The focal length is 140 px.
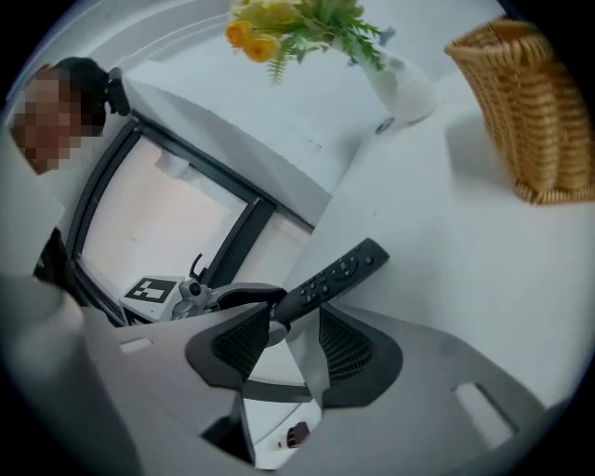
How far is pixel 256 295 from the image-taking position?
7.47 inches

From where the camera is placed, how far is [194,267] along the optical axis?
1.625 ft

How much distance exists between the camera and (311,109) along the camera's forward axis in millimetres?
328

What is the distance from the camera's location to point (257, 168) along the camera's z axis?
15.28 inches

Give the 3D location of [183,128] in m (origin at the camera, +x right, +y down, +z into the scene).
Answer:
(-0.396, -0.378, 0.336)

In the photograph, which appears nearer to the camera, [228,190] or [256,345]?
[256,345]

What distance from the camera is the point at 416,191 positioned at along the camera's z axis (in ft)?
0.390

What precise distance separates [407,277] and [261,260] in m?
0.572

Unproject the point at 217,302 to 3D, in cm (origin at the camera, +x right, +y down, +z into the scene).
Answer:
(-10.9, 8.9, 16.6)

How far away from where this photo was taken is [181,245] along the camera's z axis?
495 mm

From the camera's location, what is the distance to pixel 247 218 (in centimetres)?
53.5

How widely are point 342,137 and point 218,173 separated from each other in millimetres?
464

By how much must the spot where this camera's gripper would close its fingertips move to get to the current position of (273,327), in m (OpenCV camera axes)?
(-0.016, 0.036, 0.017)

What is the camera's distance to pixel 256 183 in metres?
0.496

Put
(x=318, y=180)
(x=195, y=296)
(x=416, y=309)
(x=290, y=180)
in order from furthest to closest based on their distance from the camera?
(x=290, y=180), (x=318, y=180), (x=195, y=296), (x=416, y=309)

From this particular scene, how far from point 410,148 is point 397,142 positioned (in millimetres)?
54

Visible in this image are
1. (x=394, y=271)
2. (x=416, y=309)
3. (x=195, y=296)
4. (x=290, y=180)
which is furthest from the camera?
(x=290, y=180)

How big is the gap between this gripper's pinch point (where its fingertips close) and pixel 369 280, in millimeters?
76

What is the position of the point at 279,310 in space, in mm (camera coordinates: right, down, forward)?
(-20, 83, 147)

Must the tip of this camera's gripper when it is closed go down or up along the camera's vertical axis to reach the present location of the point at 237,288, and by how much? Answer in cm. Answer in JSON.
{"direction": "down", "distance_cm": 2.2}

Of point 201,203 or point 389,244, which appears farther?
point 201,203

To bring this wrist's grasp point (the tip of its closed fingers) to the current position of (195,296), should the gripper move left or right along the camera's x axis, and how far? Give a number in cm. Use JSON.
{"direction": "left", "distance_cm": 12.3}

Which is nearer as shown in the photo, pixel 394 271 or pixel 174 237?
pixel 394 271

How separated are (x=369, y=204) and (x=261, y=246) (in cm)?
50.3

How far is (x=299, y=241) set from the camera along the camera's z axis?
26.16 inches

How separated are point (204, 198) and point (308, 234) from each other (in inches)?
19.70

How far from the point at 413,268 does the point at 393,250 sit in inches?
1.08
